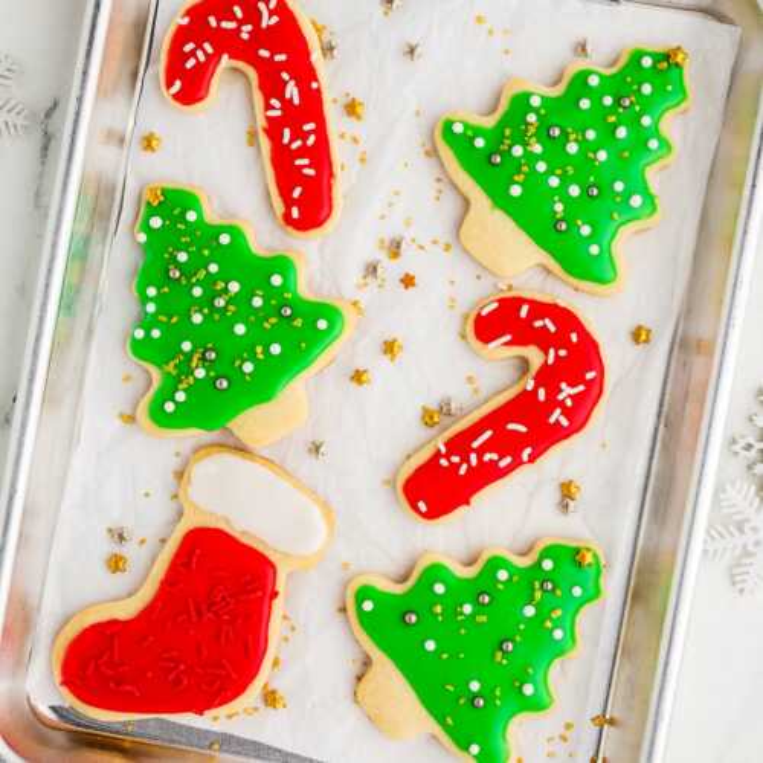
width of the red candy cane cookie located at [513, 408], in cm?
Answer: Approximately 5.0 cm.
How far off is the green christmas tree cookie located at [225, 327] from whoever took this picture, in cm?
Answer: 56.1 cm.
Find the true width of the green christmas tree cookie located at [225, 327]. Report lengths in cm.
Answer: That'd be about 7.1 cm.
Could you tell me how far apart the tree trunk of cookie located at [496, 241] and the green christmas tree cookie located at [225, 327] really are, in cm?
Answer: Best guess: 9.8 cm.
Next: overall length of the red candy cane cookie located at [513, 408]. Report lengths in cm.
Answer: That's around 8.6 cm.
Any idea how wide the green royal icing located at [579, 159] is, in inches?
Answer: Roughly 3.1 in.
